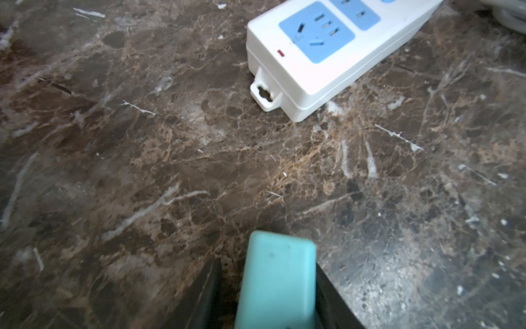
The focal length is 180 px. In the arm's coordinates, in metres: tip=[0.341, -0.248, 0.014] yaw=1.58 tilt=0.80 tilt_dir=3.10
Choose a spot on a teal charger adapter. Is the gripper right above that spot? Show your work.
Teal charger adapter: pixel (277, 281)
Spot straight below the gripper: (261, 268)
Gap right in the picture: about 0.005 m
Gap up in the picture: about 0.001 m
Picture right, in the arm's axes = (cos(yaw), sin(yaw)) = (cos(1.58), sin(1.58)) = (-0.009, 1.000)
Picture up, in the arm's axes = (-sin(yaw), cos(yaw)) = (-1.000, -0.009)
Move = gap right * picture right + gap up * picture up = 0.005 * (-0.009, 1.000) + 0.001 * (-1.000, -0.009) = (-0.001, 0.005) m
Goal = tip + move = (0.341, -0.248) + (-0.001, 0.005) = (0.340, -0.243) m
Distance to move = sqrt((-0.001)^2 + 0.005^2) = 0.005 m
Lined up (within 0.02 m)? 0.005 < 0.02, so yes
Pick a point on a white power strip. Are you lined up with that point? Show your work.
White power strip: pixel (327, 51)
Spot straight below the gripper: (261, 268)
Gap right in the picture: about 0.037 m
Gap up in the picture: about 0.107 m
Picture right, in the arm's axes = (cos(yaw), sin(yaw)) = (cos(1.58), sin(1.58)) = (-0.009, 1.000)
Picture up, in the arm's axes = (-sin(yaw), cos(yaw)) = (-1.000, -0.009)
Move = gap right * picture right + gap up * picture up = 0.037 * (-0.009, 1.000) + 0.107 * (-1.000, -0.009) = (-0.107, 0.036) m
Goal = tip + move = (0.341, -0.248) + (-0.107, 0.036) = (0.234, -0.212) m
Distance to move = sqrt((-0.107)^2 + 0.036^2) = 0.113 m
Lined up (within 0.02 m)? 0.113 >= 0.02, so no
